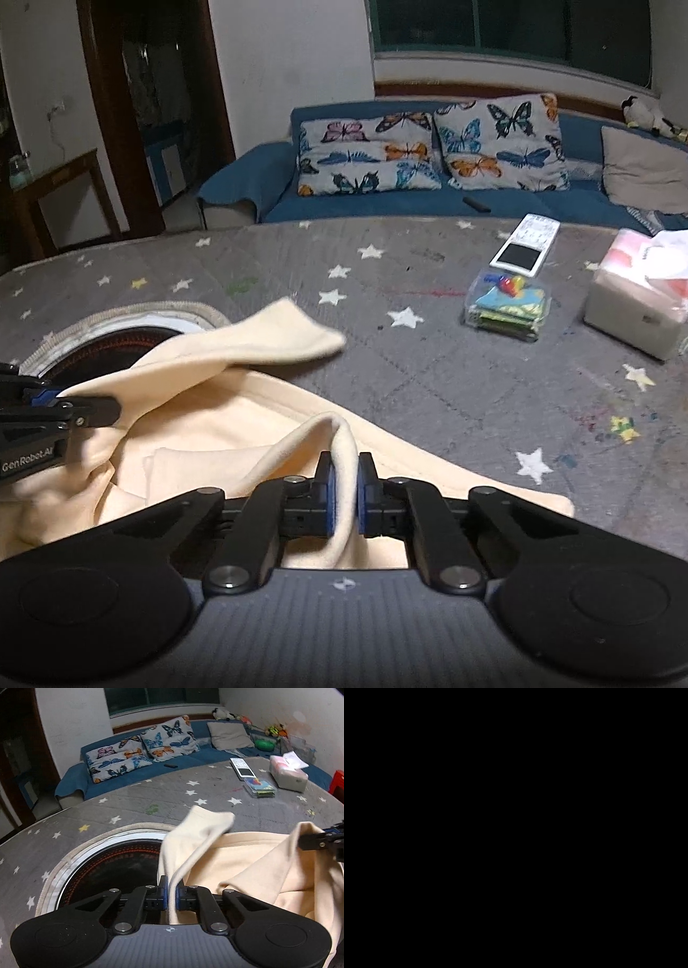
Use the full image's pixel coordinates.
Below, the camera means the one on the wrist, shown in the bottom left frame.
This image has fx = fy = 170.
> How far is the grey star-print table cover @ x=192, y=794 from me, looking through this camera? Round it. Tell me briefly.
36 centimetres.
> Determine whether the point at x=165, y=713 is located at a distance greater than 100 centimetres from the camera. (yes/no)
Yes
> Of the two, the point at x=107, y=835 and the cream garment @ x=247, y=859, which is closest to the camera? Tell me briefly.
That would be the cream garment @ x=247, y=859.
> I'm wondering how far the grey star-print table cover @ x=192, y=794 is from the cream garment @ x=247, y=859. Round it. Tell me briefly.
About 20 centimetres apart.
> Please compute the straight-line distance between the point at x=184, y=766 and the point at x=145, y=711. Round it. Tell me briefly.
~133 centimetres
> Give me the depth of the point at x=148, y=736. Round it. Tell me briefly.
The point at x=148, y=736 sits about 159 centimetres away.
